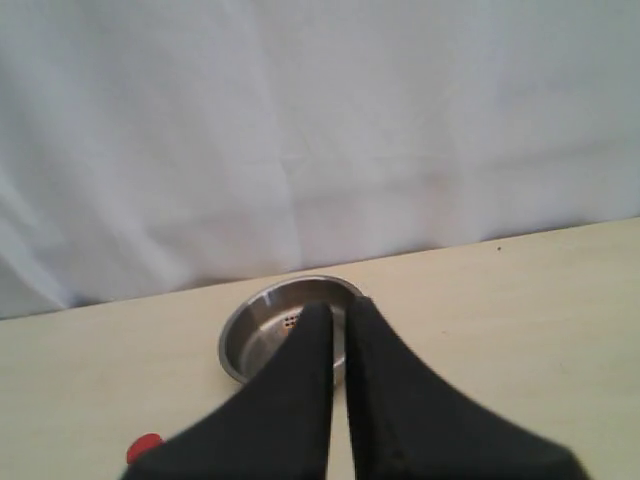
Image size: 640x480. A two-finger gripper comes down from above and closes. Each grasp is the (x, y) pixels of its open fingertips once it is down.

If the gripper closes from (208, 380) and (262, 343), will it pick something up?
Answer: Yes

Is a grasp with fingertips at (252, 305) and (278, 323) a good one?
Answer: Yes

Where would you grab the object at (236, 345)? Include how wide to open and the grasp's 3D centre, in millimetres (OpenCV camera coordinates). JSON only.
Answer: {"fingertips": [[208, 379], [261, 343]], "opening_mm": 72, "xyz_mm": [-98, 164, 581]}

